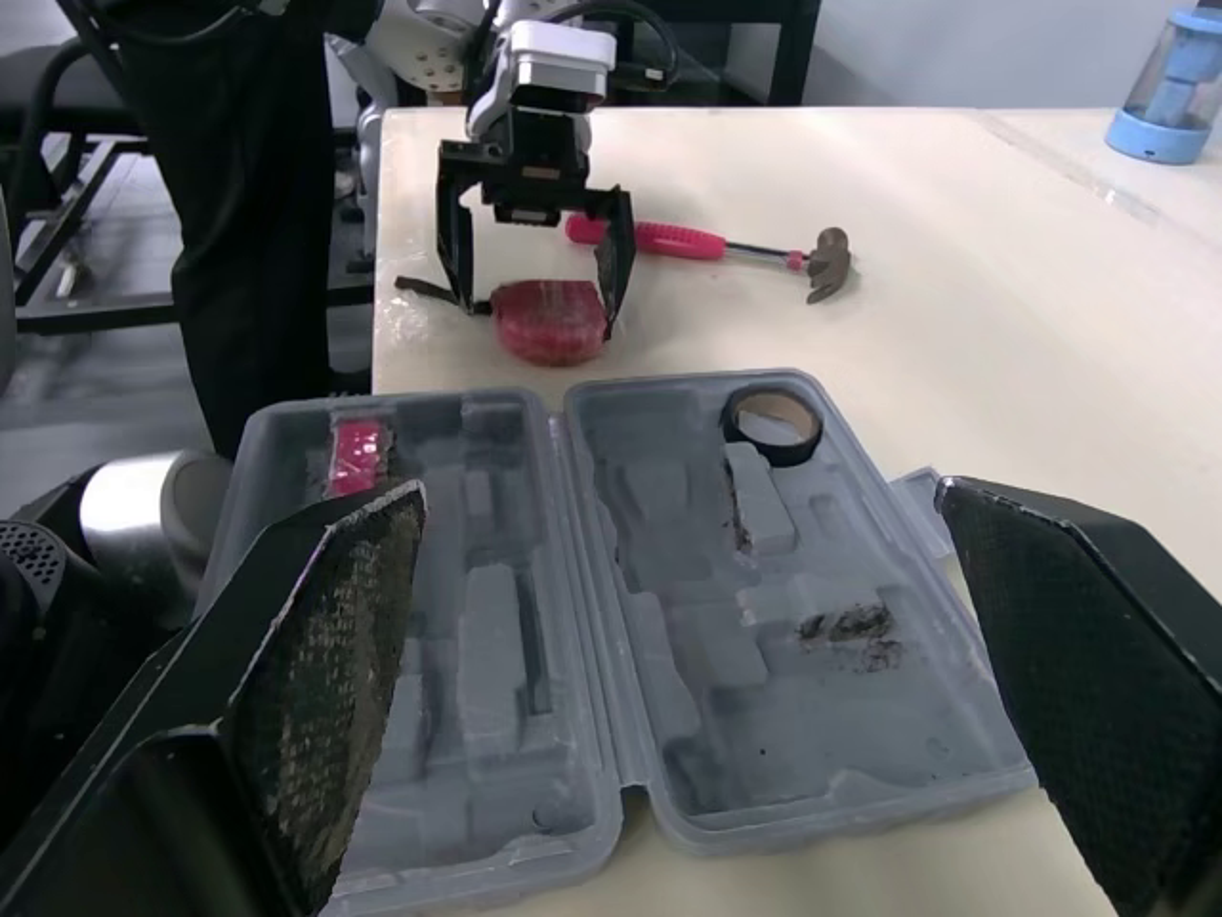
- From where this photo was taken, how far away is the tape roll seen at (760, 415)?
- 13.0 in
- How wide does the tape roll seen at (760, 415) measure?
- 1.7 in
